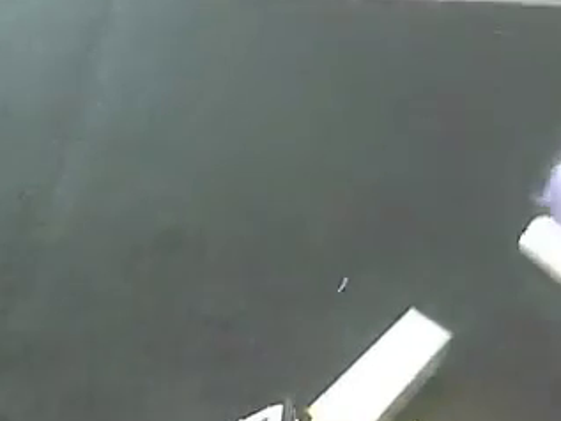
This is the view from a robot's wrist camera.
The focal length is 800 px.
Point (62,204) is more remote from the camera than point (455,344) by 1.7 in.
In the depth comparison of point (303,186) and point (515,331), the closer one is point (515,331).
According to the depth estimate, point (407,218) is 12.2 in from the camera.
